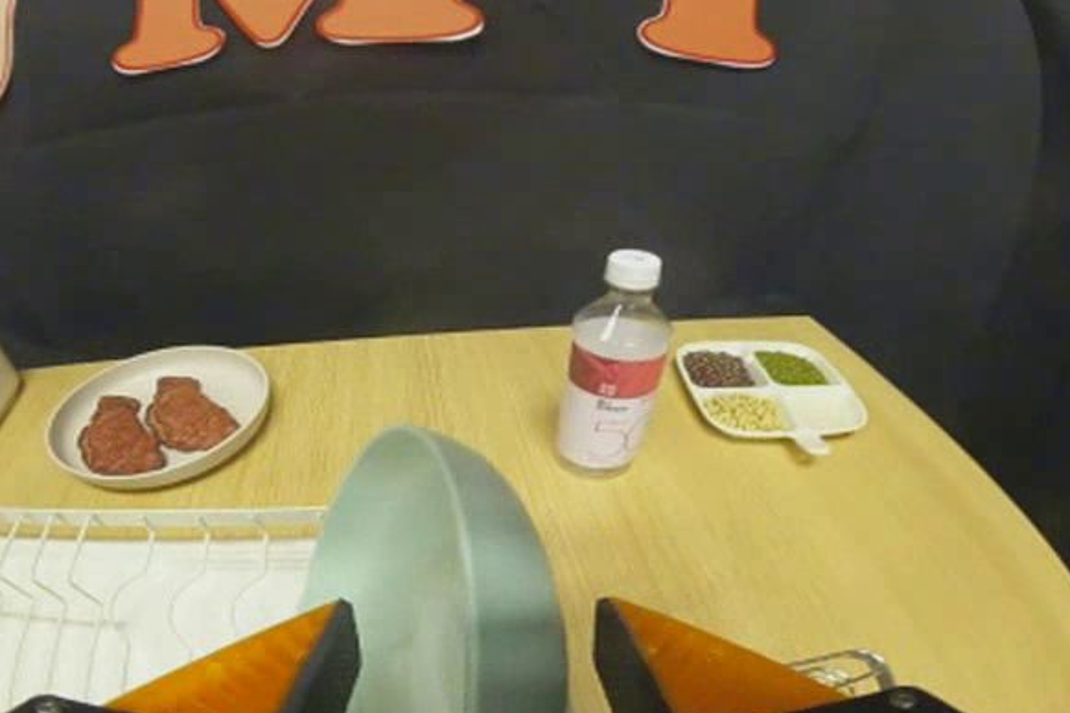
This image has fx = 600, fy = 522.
<question>How about the bottle at [617, 325], does it exceed 0.02 metres across? Write 1 for yes and 0 for no.</question>
<answer>1</answer>
<question>Give me the range from the camera to the bottle at [617, 325].</question>
<answer>Around 0.337 metres.</answer>
<question>Distance of the plate at [232, 376] from the lens?</question>
<answer>Roughly 0.506 metres from the viewpoint.</answer>
